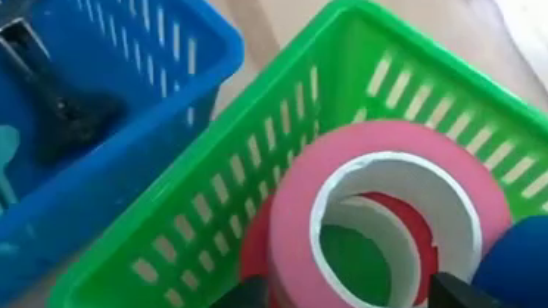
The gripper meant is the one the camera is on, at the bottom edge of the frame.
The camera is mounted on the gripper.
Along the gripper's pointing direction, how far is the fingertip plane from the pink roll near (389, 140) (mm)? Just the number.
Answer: 23
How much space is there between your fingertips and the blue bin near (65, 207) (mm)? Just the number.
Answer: 72
